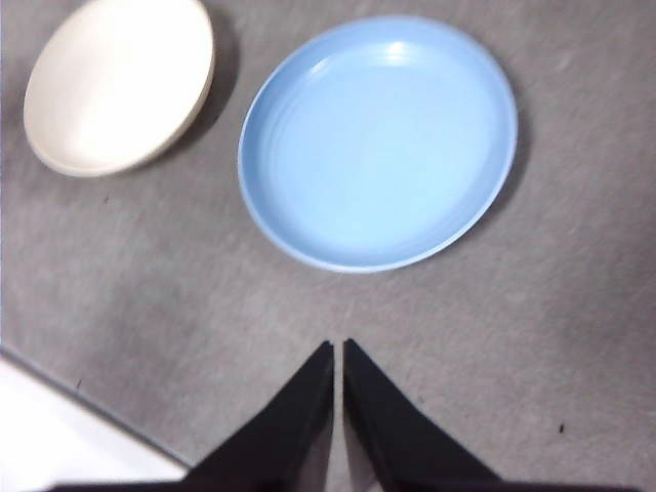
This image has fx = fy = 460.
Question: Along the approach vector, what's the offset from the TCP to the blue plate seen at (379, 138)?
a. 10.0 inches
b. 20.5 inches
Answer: a.

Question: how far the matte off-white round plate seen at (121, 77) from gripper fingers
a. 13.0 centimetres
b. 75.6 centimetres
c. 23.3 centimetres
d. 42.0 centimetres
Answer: d.

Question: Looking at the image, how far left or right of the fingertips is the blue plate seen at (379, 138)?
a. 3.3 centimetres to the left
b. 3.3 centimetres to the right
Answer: b.

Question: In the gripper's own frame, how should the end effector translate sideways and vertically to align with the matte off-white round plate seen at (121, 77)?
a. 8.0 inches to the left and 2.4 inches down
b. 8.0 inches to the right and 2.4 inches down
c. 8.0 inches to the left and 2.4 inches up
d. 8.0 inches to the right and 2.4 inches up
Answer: c.

